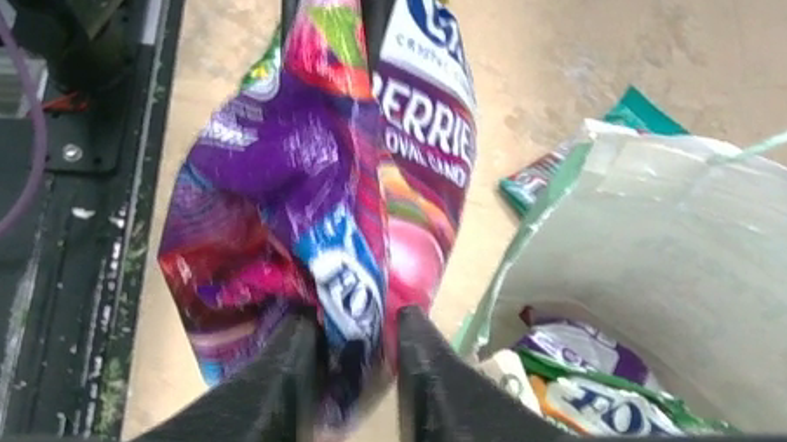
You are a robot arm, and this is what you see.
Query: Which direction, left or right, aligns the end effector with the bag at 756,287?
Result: That's right.
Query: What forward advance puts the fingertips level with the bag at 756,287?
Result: Around 13.2 centimetres to go.
